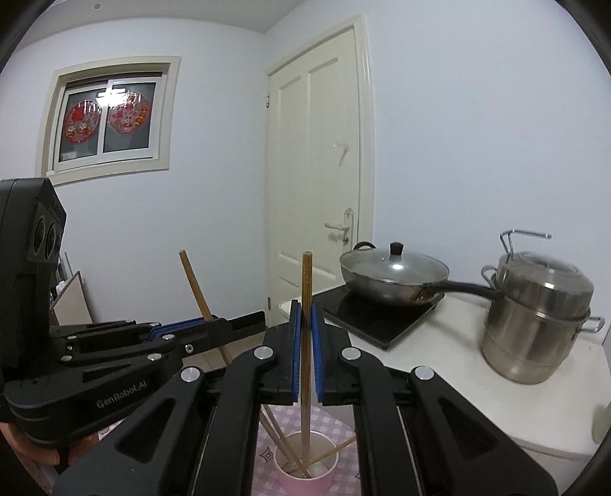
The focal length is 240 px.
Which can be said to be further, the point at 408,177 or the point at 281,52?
the point at 281,52

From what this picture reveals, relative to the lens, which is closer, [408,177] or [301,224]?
[408,177]

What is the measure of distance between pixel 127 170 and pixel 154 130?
0.340 metres

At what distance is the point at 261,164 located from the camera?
65.33 inches

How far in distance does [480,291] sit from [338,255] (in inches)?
32.88

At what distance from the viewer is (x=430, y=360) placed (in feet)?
1.376

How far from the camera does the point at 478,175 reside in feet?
1.892

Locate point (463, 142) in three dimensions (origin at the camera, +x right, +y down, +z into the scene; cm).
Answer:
(52.6, -35.1, 59.0)

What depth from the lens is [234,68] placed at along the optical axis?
4.373 ft

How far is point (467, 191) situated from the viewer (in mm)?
620

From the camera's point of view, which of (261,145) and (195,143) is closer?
(195,143)

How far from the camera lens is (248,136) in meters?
1.546

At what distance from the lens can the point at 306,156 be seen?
48.83 inches

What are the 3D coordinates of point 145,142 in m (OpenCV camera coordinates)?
(-1.061, -0.715, 1.197)

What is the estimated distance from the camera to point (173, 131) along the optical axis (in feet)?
4.041

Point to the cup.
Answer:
(305, 475)

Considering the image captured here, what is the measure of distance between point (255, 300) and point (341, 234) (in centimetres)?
105.5

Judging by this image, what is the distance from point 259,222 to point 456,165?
4.616ft
